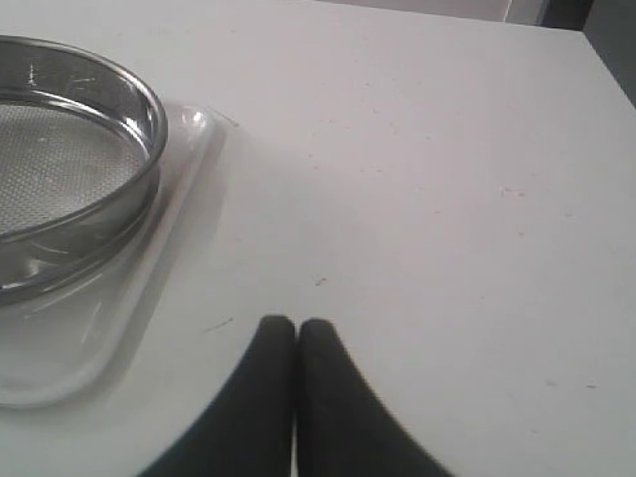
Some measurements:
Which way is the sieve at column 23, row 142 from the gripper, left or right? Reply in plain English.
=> With respect to the fingers, the sieve at column 23, row 142 is located on the left.
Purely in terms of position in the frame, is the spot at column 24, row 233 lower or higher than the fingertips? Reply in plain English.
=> In the frame, the spot at column 24, row 233 appears higher than the fingertips.
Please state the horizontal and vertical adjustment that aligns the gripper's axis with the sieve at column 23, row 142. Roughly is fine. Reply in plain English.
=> Aligning the claw with the sieve at column 23, row 142 in the end effector's frame takes 17 centimetres to the left and 4 centimetres down.
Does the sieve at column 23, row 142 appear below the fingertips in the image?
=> No.
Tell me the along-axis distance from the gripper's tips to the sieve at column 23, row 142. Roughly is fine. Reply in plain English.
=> The approach depth from the fingertips to the sieve at column 23, row 142 is about 30 centimetres.
